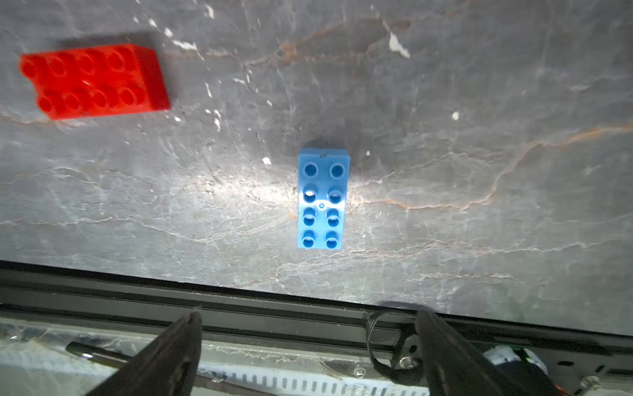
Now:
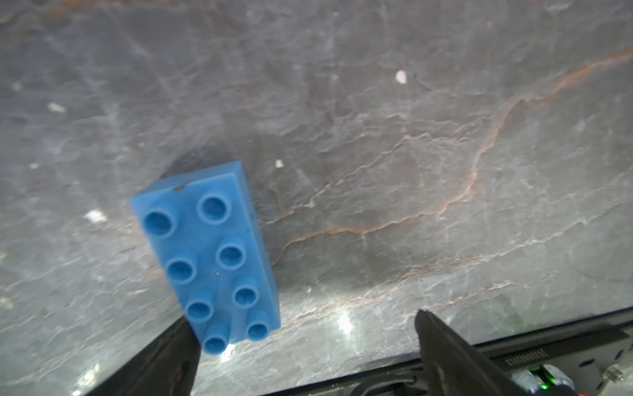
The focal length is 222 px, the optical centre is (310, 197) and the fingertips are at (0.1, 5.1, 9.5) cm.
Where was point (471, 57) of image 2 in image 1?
[506, 110]
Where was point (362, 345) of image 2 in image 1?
[388, 287]
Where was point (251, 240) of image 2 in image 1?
[345, 193]
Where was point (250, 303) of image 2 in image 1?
[334, 226]
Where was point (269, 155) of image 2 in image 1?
[364, 147]
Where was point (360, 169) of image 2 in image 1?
[416, 166]
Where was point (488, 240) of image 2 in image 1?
[497, 238]
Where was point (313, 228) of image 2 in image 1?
[377, 197]
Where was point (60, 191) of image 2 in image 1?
[255, 144]
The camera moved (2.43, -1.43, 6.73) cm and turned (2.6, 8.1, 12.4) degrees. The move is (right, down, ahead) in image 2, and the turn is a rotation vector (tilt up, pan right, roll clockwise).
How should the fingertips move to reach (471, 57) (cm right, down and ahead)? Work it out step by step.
Same point in image 1: (506, 110)
Lens distortion: small
Without the rotation = (506, 110) rotated by (-2.6, -8.1, -12.4) degrees = (435, 97)
Shift in y = 97 − 57 = 40 px
Pixels from centre = 97 − 197 = -100 px
Depth = (focal length × move down − pixels from centre × move ahead) ÷ shift = (222 × (-1.43) − (-100) × 6.73) ÷ 40 = (-317.46 − (-673)) ÷ 40 = 355.54 ÷ 40 = 8.9 cm
Right of the camera ≈ 6.5 cm
Down from the camera ≈ -5.3 cm
Offset = (right, down, depth) − fingertips = (6.5, -5.3, 8.9) − (0.1, 5.1, 9.5) = (6.4, -10.4, -0.6) cm
Is that point where the fingertips would close? no
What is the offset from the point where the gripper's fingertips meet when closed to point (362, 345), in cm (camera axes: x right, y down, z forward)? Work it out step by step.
Same point in image 1: (388, 287)
Lens distortion: small
Without the rotation = (388, 287) rotated by (-2.6, -8.1, -12.4) degrees = (373, 279)
Shift in y = 279 − 345 = -66 px
Pixels from centre = 279 − 197 = 82 px
Depth = (focal length × move down − pixels from centre × move ahead) ÷ shift = (222 × (-1.43) − 82 × 6.73) ÷ (-66) = (-317.46 − 551.86) ÷ (-66) = -869.32 ÷ (-66) = 13.2 cm
Right of the camera ≈ 3.1 cm
Down from the camera ≈ 8.2 cm
Offset = (right, down, depth) − fingertips = (3.1, 8.2, 13.2) − (0.1, 5.1, 9.5) = (3.0, 3.1, 3.7) cm
Is that point where the fingertips would close? no
